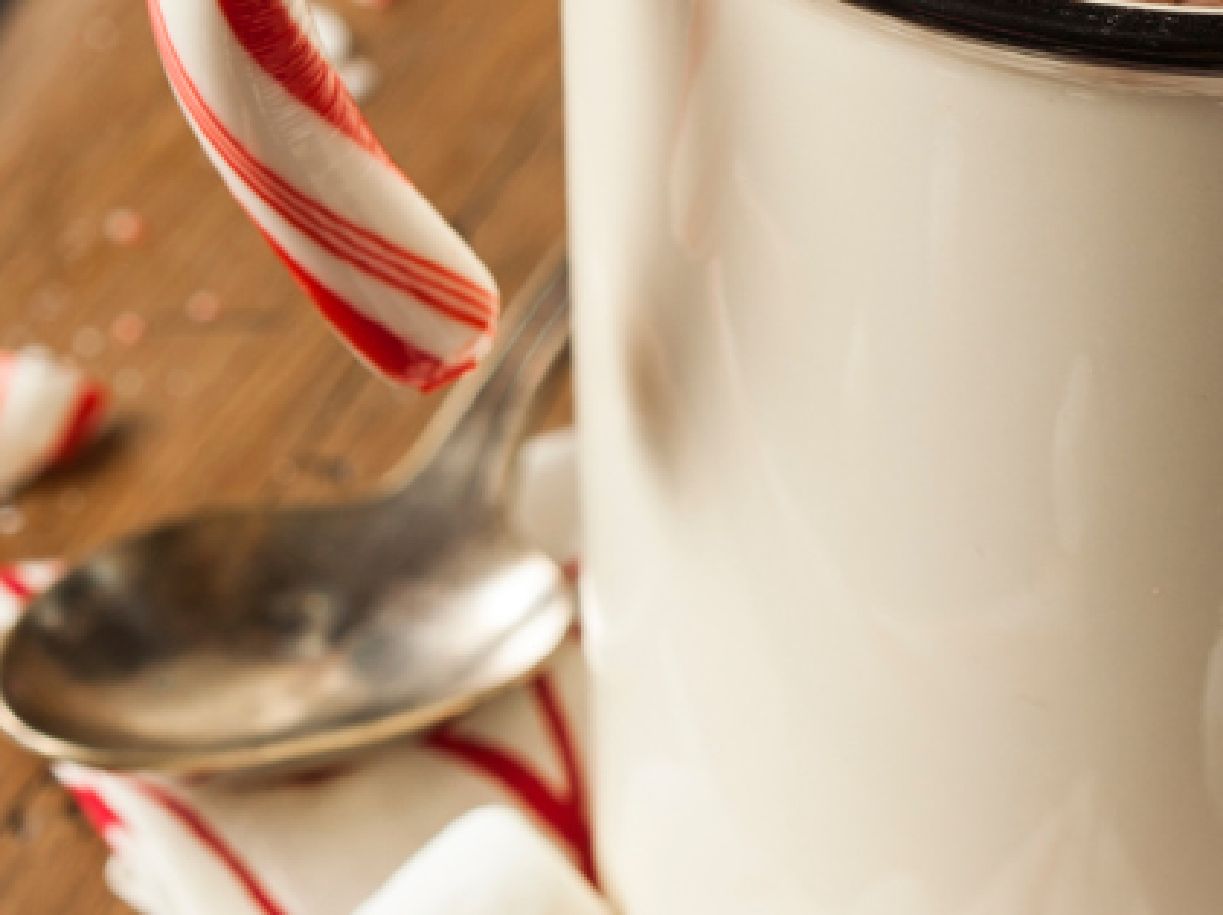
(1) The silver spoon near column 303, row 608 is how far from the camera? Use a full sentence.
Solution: In camera coordinates, the silver spoon near column 303, row 608 has a depth of 16.0 in.
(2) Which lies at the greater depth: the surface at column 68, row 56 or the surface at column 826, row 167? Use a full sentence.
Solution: Of the surface at column 68, row 56 and the surface at column 826, row 167, the more distant from the viewpoint is the surface at column 68, row 56.
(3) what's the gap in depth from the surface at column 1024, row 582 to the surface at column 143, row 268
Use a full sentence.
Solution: The offset in depth of the surface at column 143, row 268 relative to the surface at column 1024, row 582 is 4.1 in.
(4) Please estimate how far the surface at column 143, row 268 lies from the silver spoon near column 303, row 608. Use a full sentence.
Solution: The straight-line distance between the surface at column 143, row 268 and the silver spoon near column 303, row 608 is 1.8 in.
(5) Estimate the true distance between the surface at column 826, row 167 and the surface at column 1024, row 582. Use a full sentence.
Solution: Measured in 3D, the distance from the surface at column 826, row 167 to the surface at column 1024, row 582 is 1.1 in.
